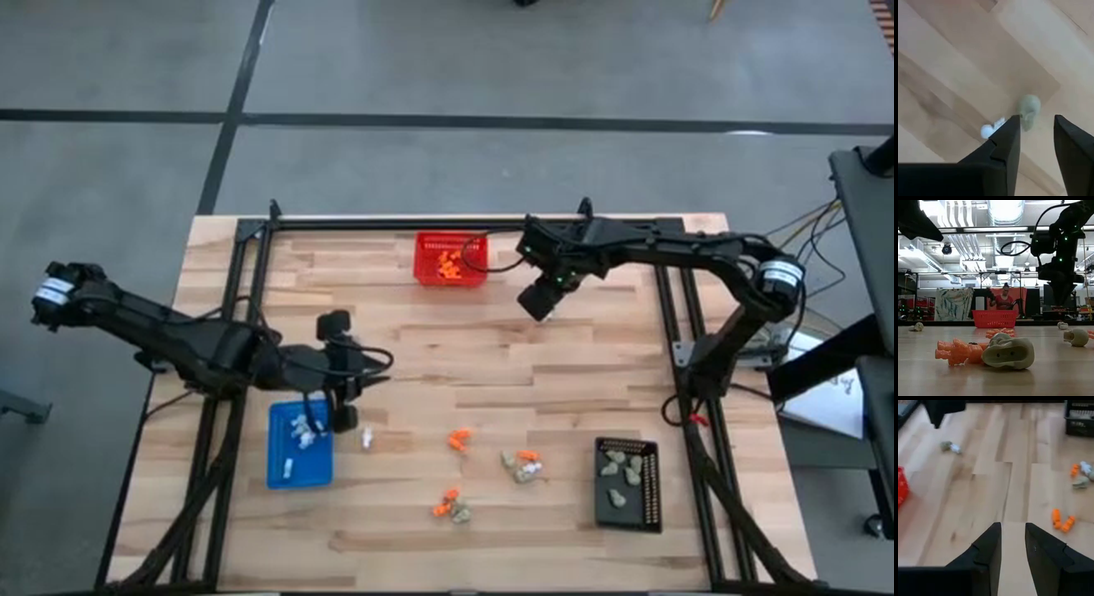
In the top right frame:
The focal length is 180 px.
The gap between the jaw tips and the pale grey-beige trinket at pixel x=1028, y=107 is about 0.07 metres.
